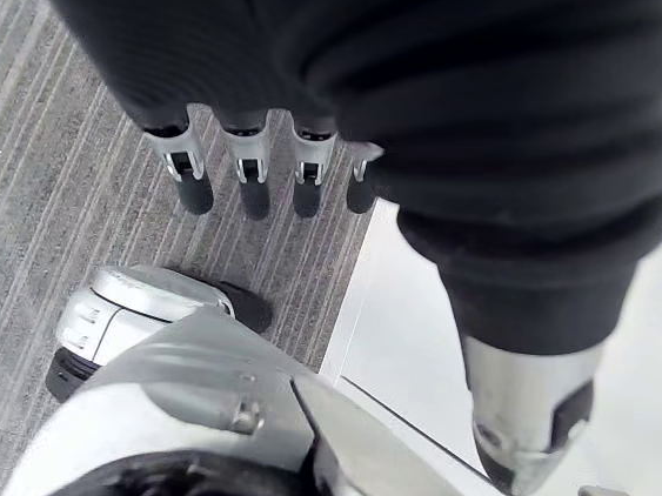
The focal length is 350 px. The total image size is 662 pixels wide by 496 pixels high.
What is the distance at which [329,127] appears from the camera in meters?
0.14

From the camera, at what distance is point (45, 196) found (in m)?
0.50

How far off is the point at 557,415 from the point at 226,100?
0.332 ft

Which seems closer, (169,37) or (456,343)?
(169,37)

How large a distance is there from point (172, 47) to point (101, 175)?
54.4 centimetres

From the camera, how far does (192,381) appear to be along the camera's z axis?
7.1 cm

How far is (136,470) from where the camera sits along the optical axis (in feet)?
0.20

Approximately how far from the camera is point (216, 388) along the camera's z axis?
0.228 feet

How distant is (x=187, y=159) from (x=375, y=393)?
1.210 feet

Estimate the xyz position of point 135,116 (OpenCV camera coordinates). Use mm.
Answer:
(-55, -37, 103)

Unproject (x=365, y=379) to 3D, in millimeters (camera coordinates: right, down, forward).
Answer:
(45, 173, 466)

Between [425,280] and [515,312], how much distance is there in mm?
366

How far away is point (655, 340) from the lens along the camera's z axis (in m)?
0.20

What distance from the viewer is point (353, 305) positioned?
22.82 inches

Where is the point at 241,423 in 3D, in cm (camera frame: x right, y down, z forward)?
(-1.6, 3.1, 6.2)

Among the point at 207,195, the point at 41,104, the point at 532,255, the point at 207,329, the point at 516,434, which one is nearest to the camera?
the point at 532,255

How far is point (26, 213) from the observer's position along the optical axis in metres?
0.49

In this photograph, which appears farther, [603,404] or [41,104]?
[41,104]

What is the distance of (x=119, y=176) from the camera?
524 millimetres

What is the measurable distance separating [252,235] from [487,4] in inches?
21.67

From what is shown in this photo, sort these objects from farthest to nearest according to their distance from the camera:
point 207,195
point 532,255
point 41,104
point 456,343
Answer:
point 41,104 → point 456,343 → point 207,195 → point 532,255

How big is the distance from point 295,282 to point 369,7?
1.820 ft

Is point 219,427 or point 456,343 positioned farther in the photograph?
point 456,343
